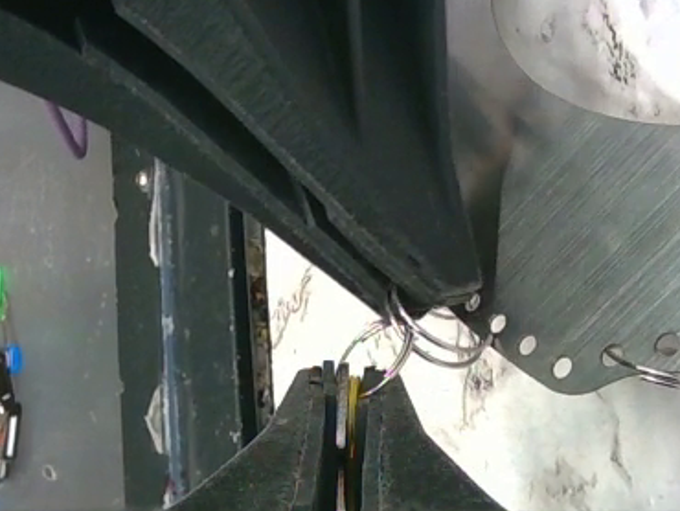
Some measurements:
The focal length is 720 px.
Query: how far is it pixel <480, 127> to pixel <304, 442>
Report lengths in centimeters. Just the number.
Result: 9.2
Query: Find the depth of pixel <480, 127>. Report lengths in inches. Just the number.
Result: 6.4
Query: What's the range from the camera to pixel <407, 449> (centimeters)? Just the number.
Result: 9.5
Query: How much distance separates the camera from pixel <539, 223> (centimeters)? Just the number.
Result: 14.2
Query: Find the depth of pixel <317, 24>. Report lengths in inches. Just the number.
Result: 5.3
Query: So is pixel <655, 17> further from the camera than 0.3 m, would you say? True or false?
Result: false
